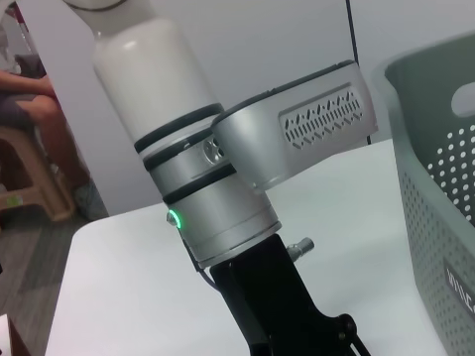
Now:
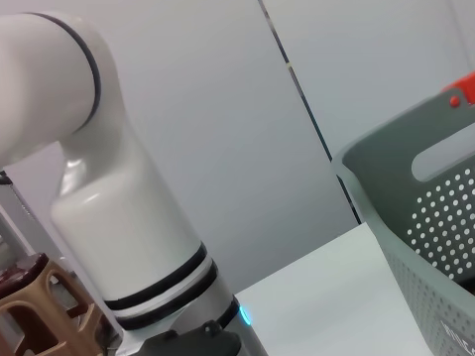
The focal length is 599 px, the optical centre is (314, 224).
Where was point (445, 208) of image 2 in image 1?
[473, 151]
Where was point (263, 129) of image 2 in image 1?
[296, 16]
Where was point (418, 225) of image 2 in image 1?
[441, 162]
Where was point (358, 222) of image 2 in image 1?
[368, 141]
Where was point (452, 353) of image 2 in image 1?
[447, 302]
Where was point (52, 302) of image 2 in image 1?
[32, 145]
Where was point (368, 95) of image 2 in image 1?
[415, 8]
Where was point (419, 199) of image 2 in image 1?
[450, 135]
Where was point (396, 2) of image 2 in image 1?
out of view
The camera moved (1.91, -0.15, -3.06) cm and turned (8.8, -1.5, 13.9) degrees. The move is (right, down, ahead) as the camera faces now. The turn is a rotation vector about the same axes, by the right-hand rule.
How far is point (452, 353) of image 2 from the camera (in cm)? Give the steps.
Same point in image 1: (447, 302)
Lens distortion: small
Corrected for the turn = (447, 302) rotated by (-8.8, 1.5, -13.9) degrees = (494, 360)
Shift in x = 494 - 452 = 42 px
Pixels from centre = 494 - 314 = 180 px
Depth = (focal length * move right - pixels from centre * move ahead) / shift = (599 * 1.91 - 180 * (-3.06)) / 42 = (1144.09 - (-550.8)) / 42 = 1694.89 / 42 = 40.4 cm
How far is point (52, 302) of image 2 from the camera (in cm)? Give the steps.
Same point in image 1: (32, 145)
Lens distortion: small
Corrected for the turn = (32, 145) rotated by (-8.8, 1.5, -13.9) degrees = (51, 304)
Shift in y = 304 - 302 = 2 px, too small to triangulate
Depth ≈ 234.6 cm
